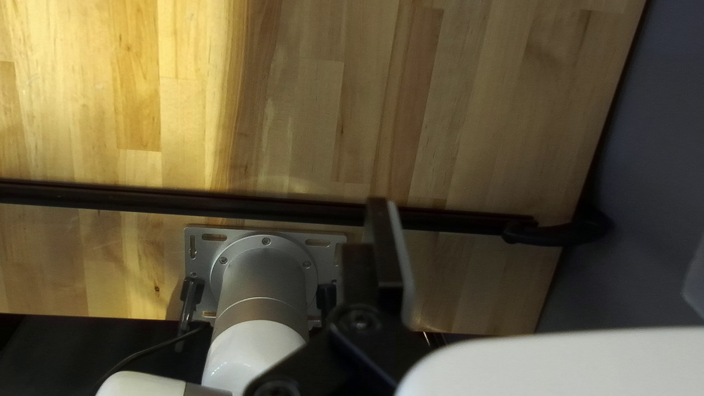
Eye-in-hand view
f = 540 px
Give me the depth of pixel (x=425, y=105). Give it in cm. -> 58.4 cm.
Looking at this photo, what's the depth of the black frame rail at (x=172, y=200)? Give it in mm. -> 573 mm.
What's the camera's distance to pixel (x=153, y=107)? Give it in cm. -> 54.7 cm.
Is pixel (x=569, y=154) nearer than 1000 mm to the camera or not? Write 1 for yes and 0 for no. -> 1
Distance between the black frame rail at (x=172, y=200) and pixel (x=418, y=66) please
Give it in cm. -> 29.6 cm.
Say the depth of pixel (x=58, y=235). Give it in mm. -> 586 mm.
